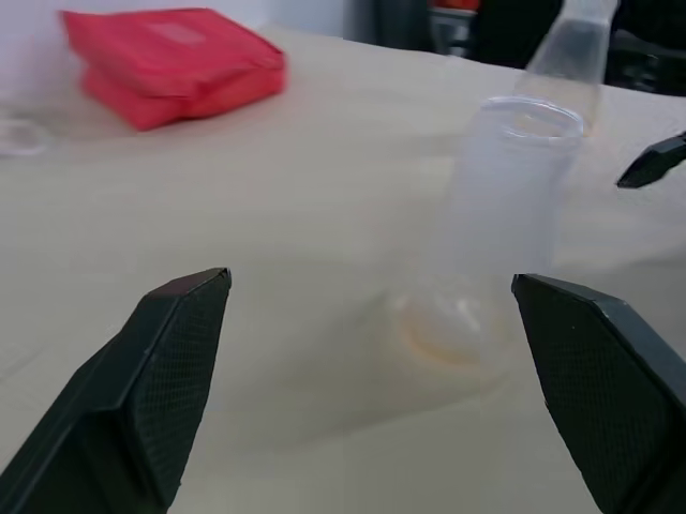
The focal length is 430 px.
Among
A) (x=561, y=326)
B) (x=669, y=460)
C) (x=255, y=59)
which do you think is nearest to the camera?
(x=669, y=460)

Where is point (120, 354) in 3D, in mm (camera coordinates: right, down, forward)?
(-33, 14, 62)

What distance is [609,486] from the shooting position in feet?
0.219

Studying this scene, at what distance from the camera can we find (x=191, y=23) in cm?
60.0

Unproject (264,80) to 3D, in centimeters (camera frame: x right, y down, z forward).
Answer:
(-9.9, -22.8, 54.0)

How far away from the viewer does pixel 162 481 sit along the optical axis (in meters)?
0.065

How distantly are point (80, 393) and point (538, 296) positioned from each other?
8.7cm

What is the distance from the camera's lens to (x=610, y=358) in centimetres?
6.7

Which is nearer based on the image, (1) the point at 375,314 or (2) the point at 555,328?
(2) the point at 555,328

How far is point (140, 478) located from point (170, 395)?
0.012 meters

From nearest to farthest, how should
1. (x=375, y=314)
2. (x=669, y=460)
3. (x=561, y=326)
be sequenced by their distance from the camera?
(x=669, y=460), (x=561, y=326), (x=375, y=314)

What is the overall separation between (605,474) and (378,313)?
0.197 meters

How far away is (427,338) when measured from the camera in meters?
0.250

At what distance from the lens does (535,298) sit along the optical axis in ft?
0.309

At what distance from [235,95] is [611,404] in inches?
20.65

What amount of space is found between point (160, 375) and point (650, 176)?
30.5 centimetres

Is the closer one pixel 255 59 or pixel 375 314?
pixel 375 314

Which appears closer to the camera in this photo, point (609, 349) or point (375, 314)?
point (609, 349)

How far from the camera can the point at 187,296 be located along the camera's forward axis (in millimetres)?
76

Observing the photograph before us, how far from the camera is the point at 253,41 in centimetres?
59.7

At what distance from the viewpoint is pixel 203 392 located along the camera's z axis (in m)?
0.081

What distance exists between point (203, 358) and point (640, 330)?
7.6cm

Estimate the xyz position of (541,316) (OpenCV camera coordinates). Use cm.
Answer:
(4.3, 1.2, 9.1)
